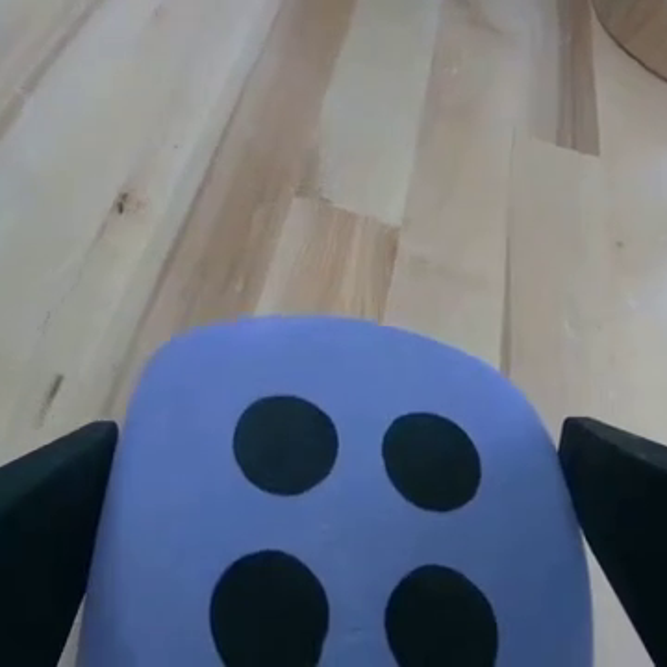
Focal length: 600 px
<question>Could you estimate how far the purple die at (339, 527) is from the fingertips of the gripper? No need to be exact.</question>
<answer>About 0.02 m.</answer>
